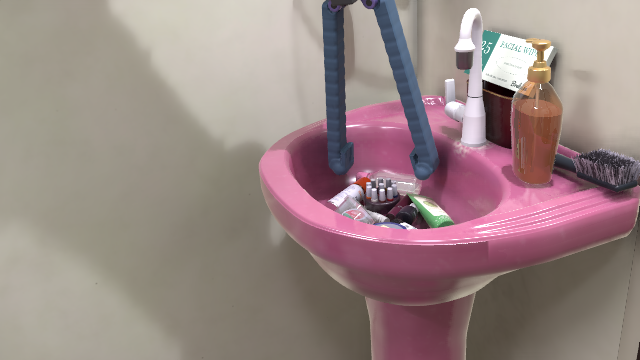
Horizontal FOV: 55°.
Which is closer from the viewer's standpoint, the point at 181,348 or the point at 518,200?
the point at 518,200

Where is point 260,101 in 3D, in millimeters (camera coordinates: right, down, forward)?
(-107, -141, 1103)

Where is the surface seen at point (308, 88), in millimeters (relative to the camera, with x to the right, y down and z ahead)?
(-21, -169, 1128)

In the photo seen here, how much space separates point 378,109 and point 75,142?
0.513m

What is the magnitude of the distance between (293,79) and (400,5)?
0.799ft

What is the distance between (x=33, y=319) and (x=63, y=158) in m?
0.309

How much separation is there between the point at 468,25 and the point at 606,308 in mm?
429

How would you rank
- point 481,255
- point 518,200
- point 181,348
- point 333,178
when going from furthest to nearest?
point 181,348 → point 333,178 → point 518,200 → point 481,255

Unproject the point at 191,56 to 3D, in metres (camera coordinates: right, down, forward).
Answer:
(-0.216, -0.208, 1.031)

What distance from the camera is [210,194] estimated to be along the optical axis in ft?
3.717

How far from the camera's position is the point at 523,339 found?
41.16 inches

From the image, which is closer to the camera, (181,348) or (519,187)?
(519,187)

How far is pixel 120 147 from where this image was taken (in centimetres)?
104.2

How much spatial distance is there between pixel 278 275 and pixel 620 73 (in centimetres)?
75.5

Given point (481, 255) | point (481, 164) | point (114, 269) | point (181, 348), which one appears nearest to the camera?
point (481, 255)

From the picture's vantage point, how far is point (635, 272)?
0.776 m

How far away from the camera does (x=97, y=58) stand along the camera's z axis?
0.978 m

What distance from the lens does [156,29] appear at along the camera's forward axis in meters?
0.995

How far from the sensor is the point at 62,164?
1.018 metres

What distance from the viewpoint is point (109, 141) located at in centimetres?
103.2

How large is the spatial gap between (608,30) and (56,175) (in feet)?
2.800

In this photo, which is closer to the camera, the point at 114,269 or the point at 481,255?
the point at 481,255

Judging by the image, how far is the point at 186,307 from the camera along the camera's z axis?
3.938ft
